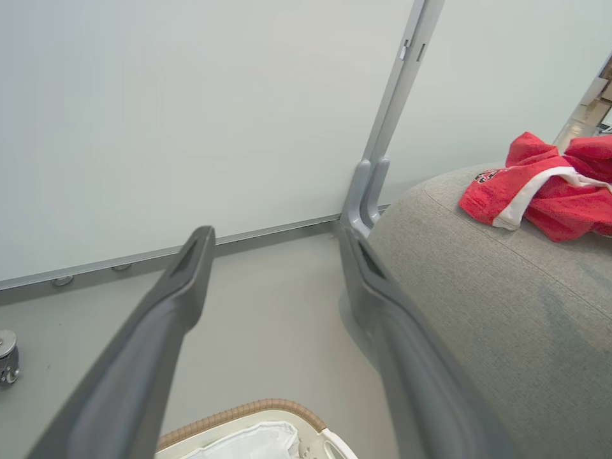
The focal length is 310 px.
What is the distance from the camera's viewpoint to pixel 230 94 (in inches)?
19.06

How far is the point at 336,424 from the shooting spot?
49.9cm

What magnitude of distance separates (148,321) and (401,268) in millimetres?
460

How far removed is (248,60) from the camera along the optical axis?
18.45 inches

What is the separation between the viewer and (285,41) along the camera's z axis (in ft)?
1.588

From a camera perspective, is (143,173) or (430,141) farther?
(430,141)

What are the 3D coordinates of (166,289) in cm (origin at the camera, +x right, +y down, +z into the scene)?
(-3.4, 1.5, 7.3)

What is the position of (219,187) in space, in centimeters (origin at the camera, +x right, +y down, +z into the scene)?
(-16.5, -8.1, 58.1)

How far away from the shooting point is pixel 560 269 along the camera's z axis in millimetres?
373

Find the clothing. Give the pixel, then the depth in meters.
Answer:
(561,190), 0.378 meters

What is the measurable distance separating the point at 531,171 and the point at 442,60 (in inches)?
17.65

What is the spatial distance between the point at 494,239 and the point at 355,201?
0.423 m

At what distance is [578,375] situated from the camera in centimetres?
34.0

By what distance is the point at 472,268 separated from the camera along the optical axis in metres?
0.414

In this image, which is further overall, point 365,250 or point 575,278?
point 575,278

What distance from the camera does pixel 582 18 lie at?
897 millimetres

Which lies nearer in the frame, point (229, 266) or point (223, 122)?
point (223, 122)

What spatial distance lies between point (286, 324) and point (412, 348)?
0.578m
